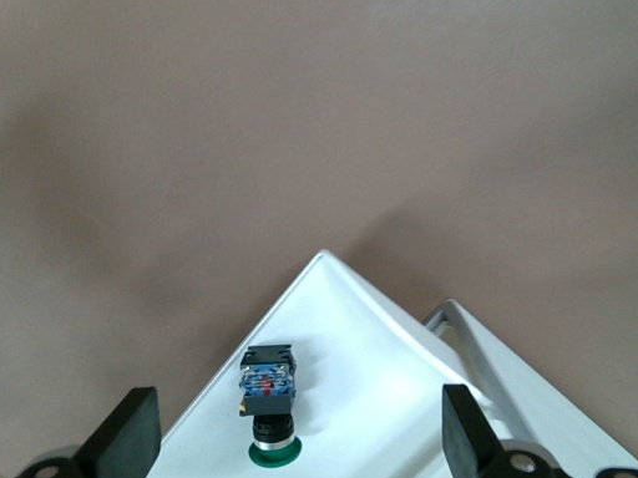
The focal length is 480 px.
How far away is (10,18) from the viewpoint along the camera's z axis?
0.383m

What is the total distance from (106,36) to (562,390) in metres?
0.498

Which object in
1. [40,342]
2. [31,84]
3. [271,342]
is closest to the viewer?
[271,342]

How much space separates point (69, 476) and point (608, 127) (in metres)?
0.421

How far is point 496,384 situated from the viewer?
0.285 metres

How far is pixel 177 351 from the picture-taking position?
44.8cm

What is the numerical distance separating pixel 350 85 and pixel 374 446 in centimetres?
28.6

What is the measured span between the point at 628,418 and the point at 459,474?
0.412m

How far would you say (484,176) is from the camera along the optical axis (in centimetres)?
39.4

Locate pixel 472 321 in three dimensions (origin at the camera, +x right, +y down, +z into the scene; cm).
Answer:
(12.8, 6.9, 40.1)

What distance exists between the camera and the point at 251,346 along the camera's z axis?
359mm

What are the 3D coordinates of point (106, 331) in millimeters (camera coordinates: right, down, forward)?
(-194, 84, 447)

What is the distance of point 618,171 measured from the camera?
0.386 meters

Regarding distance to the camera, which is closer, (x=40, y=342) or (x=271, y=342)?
(x=271, y=342)

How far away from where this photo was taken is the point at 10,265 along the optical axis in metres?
0.437

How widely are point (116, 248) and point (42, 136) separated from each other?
0.112 metres

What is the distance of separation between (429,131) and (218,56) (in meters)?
0.180

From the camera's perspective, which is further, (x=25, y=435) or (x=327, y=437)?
(x=25, y=435)

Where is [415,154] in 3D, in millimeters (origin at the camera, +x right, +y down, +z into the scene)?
(80, -70, 393)

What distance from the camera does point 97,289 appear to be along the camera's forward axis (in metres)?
0.438

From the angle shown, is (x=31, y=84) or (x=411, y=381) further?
(x=31, y=84)

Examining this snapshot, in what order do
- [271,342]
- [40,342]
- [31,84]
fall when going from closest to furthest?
[271,342] → [31,84] → [40,342]

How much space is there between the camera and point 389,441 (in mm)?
377
